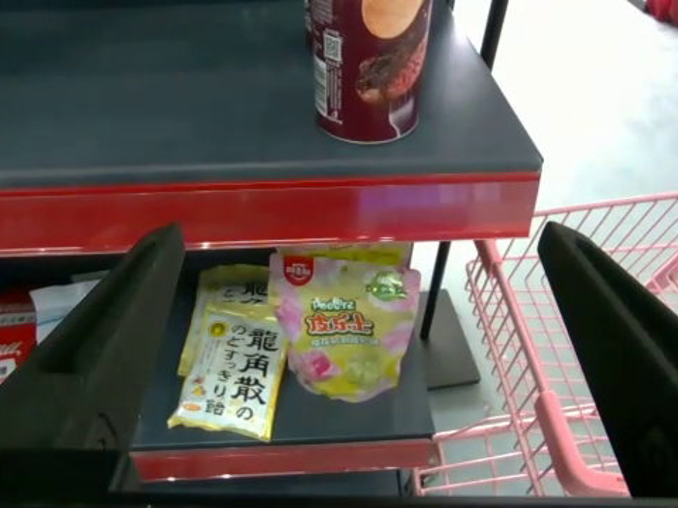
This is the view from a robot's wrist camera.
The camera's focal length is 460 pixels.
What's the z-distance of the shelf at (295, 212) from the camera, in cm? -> 27.2
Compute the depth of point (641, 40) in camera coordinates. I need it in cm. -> 245.5
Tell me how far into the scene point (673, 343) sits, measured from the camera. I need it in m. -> 0.085
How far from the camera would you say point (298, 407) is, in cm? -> 64.3
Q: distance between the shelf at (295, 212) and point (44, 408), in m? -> 0.212
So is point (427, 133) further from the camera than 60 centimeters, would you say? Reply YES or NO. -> NO
